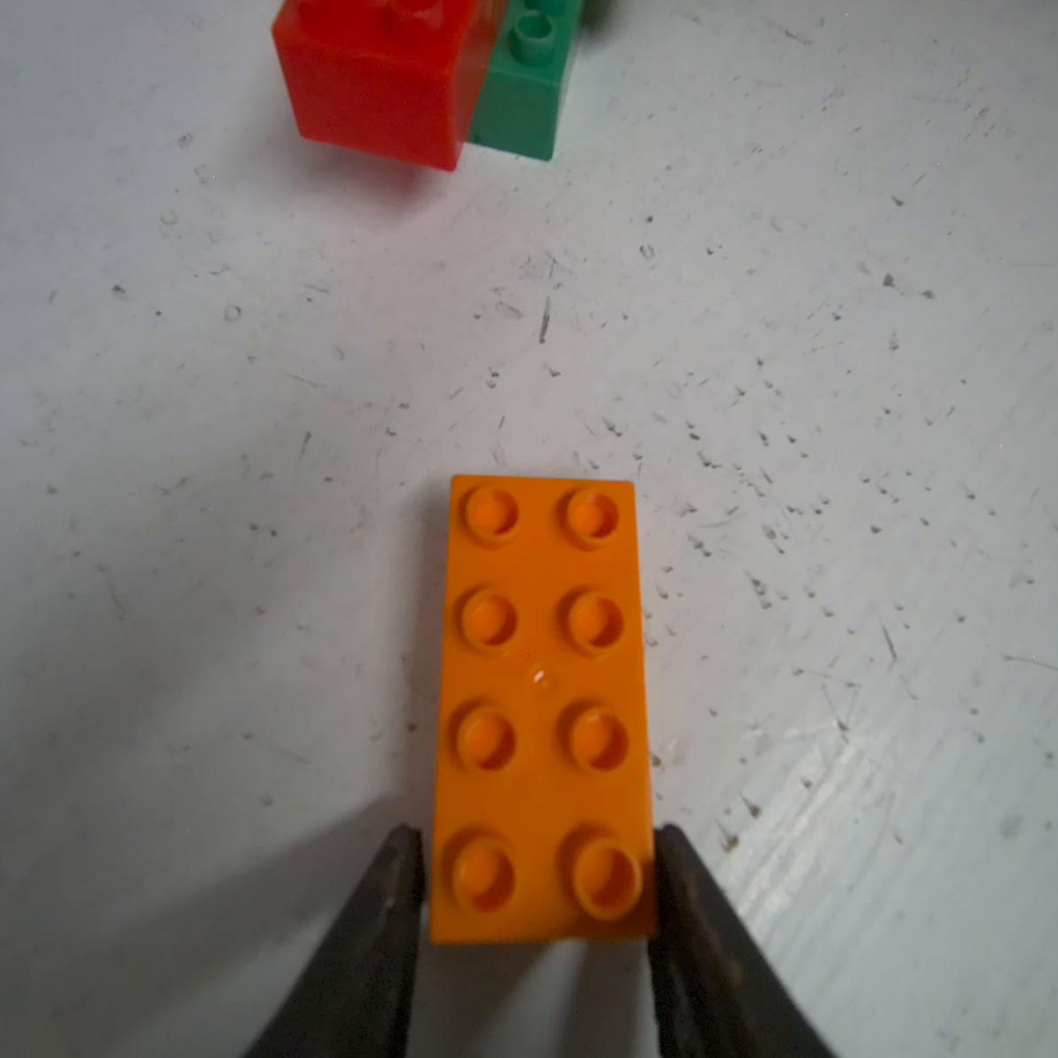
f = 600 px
width of the orange lego brick @ column 540, row 824?
[a] 1.9 inches [b] 1.2 inches
b

camera to the orange lego brick @ column 540, row 824 distance pls
[a] 3.3 inches [b] 1.5 inches [c] 2.3 inches [d] 1.1 inches
a

